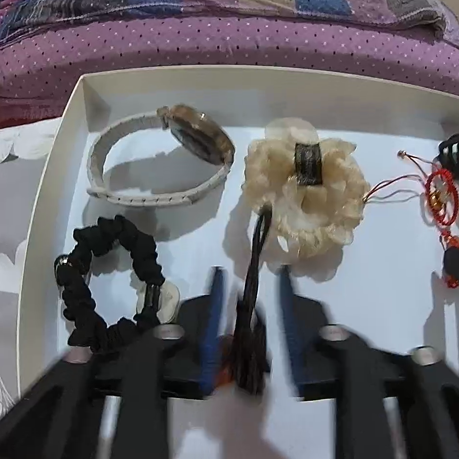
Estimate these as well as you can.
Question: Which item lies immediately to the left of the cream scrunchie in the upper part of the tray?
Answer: The watch

Question: What's the range from the camera to the cream scrunchie seen at [307, 195] (mm)? Roughly is fine. Answer in JSON.
Answer: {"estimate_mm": 163}

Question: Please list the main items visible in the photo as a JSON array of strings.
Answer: ["white tray", "watch", "cream scrunchie", "black scrunchie", "red bracelet", "purple dotted fabric", "black gripper"]

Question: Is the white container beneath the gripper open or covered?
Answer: The white container is open.

Question: How far away does the whole black scrunchie seen at [108, 275] sit from the point where this was shot (mm)? Roughly is fine. Answer in JSON.
Answer: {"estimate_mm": 144}

Question: need width of the cream scrunchie seen at [307, 195]
In mm, please. Roughly is fine. Answer in JSON.
Answer: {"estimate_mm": 65}

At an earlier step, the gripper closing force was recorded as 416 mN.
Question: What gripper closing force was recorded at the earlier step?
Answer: 416 mN

